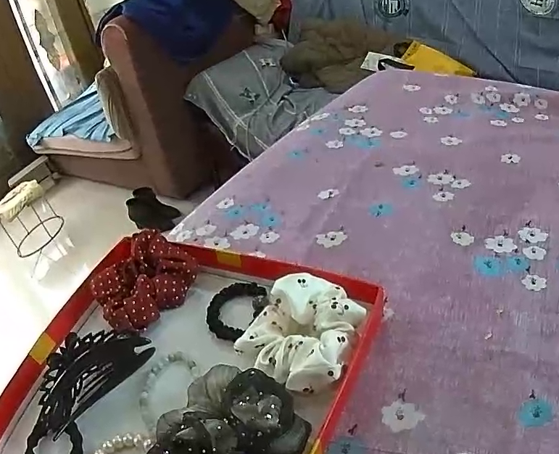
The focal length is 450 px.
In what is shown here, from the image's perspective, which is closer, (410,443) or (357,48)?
(410,443)

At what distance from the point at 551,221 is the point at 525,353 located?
0.535ft

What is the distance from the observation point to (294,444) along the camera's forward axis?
0.227 m

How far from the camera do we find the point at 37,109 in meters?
3.103

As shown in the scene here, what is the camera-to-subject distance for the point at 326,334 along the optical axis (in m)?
0.282

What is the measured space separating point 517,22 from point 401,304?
57.83 inches

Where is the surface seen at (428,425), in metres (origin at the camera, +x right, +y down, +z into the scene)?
(0.091, 0.121, 0.245)

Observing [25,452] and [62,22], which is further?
[62,22]

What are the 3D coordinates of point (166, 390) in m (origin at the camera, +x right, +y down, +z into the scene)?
(-0.086, 0.115, 0.305)

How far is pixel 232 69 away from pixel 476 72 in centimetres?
94.4

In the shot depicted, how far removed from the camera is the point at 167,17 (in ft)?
5.284

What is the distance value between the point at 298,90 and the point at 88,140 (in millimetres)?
1157

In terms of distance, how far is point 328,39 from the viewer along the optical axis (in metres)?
1.731

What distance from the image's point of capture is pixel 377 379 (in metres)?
0.281

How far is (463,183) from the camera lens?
1.436 ft

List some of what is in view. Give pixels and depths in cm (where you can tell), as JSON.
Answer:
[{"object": "dark organza scrunchie", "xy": [233, 419], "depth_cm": 23.1}, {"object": "cluttered sofa", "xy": [465, 20], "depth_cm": 143.5}, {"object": "purple floral tablecloth", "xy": [538, 354], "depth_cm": 26.3}, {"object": "red tray", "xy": [284, 270]}, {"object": "red dotted scrunchie", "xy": [143, 285], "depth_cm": 35.6}, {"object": "white scrunchie", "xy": [306, 328], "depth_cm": 29.7}]

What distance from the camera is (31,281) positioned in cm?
204.7

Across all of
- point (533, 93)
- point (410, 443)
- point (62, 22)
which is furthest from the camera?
point (62, 22)
